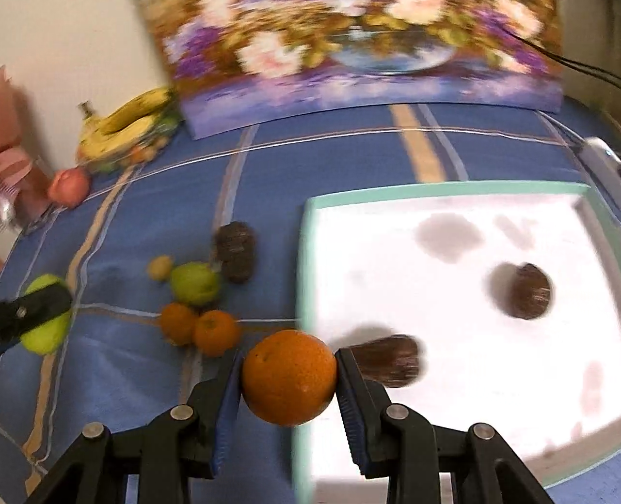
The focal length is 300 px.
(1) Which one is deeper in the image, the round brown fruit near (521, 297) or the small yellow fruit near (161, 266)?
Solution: The small yellow fruit is more distant.
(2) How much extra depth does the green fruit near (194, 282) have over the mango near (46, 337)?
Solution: Depth difference is 11.6 cm.
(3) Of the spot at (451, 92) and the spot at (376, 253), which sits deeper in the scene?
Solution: The spot at (451, 92) sits farther back.
